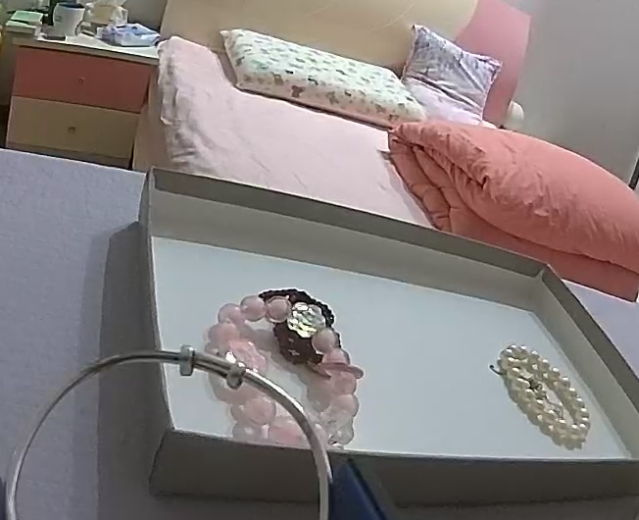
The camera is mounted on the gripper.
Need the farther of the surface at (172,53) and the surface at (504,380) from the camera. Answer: surface at (172,53)
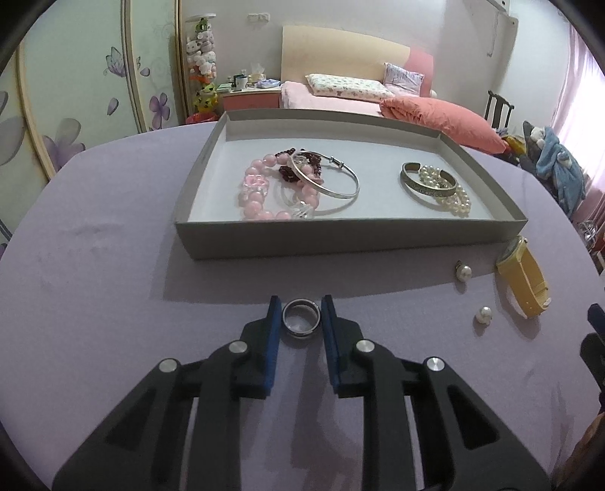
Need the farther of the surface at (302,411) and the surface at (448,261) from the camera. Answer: surface at (448,261)
